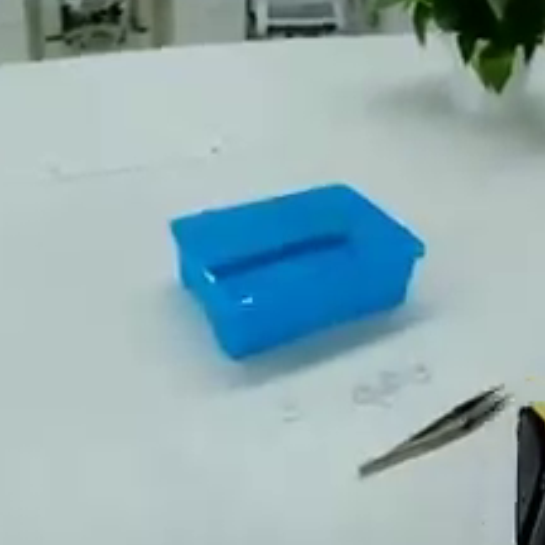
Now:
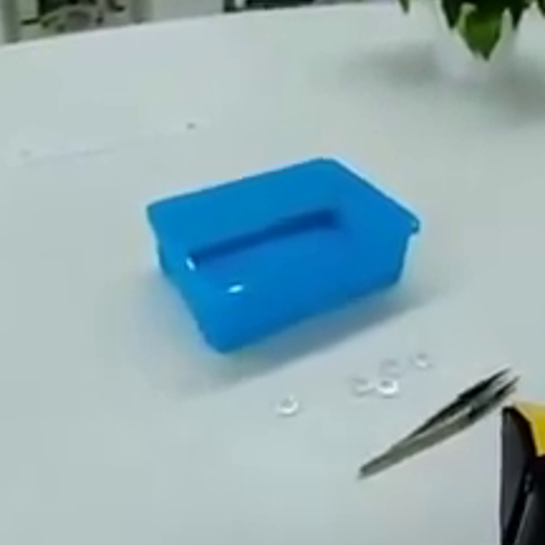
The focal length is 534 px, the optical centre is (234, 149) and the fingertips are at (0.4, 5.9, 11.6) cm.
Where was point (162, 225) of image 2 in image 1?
[185, 241]
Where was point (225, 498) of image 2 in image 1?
[230, 490]
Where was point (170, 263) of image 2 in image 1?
[190, 276]
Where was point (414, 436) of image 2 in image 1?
[411, 441]
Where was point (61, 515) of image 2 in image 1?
[69, 502]
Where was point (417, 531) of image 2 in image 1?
[408, 527]
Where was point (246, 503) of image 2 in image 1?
[248, 495]
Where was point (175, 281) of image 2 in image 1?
[194, 293]
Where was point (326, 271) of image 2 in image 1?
[335, 288]
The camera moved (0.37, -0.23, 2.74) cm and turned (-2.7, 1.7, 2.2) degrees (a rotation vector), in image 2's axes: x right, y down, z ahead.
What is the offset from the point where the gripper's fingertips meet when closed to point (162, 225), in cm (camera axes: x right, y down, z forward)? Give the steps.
Same point in image 1: (185, 241)
Lens distortion: small
Without the rotation = (185, 241) rotated by (2.7, -1.7, -2.2) degrees = (172, 218)
Parallax in x = 172 − 162 = 10 px
Pixels from centre = 172 − 234 = -62 px
Depth = (focal length × move right − pixels from centre × move ahead) / parallax = (534 × 0.37 − (-62) × 2.74) / 10 = (197.58 − (-169.88)) / 10 = 367.46 / 10 = 36.7 cm
Right of the camera = (x − centre x) × depth / focal length = (162 − 234) × 36.7 / 534 = -4.9 cm
Down from the camera = (y − centre y) × depth / focal length = (225 − 149) × 36.7 / 534 = 5.2 cm
Offset = (right, down, depth) − fingertips = (-4.9, 5.2, 36.7) − (0.4, 5.9, 11.6) = (-5.3, -0.7, 25.1) cm
Is that point where the fingertips would close? no
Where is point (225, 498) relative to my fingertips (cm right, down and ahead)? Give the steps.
Same point in image 1: (230, 490)
Lens distortion: large, but it mostly cancels out here
Without the rotation = (230, 490) rotated by (2.7, -1.7, -2.2) degrees = (227, 456)
Parallax in y = 456 − 498 = -42 px
Pixels from centre = 456 − 149 = 307 px
Depth = (focal length × move down − pixels from centre × move ahead) / parallax = (534 × (-0.23) − 307 × 2.74) / (-42) = (-122.82 − 841.18) / (-42) = -964 / (-42) = 23.0 cm
Right of the camera ≈ -0.5 cm
Down from the camera ≈ 17.7 cm
Offset = (right, down, depth) − fingertips = (-0.5, 17.7, 23.0) − (0.4, 5.9, 11.6) = (-0.9, 11.8, 11.4) cm
Is that point where the fingertips would close? no
